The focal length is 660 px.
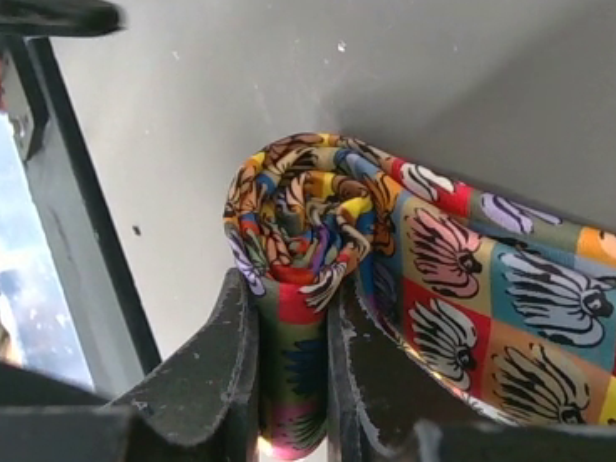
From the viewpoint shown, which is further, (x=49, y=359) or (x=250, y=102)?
(x=49, y=359)

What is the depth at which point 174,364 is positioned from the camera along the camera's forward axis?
0.093m

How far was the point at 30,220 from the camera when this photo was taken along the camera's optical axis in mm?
528

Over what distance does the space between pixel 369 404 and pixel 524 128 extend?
5.6 centimetres

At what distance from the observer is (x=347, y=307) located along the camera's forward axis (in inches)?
4.63

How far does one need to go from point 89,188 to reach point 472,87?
29.5 cm

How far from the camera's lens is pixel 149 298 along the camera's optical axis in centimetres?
32.1

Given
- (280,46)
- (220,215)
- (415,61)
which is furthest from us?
(220,215)

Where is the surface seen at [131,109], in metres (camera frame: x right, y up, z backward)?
(-0.073, 0.051, -0.272)

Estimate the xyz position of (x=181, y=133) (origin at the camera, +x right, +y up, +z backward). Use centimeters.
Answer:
(-4.5, 3.5, -23.3)

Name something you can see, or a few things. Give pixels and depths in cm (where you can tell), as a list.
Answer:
- small roll [312,208]: 13.6 cm
- tie [538,292]

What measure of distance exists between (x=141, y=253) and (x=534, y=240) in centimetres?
23.7

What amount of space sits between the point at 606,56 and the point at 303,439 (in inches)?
3.48

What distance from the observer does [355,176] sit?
0.464ft

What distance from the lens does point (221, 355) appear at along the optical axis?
96 mm

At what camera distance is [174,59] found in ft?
0.723

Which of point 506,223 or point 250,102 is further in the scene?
point 250,102

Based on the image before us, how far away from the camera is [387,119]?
13.7 cm
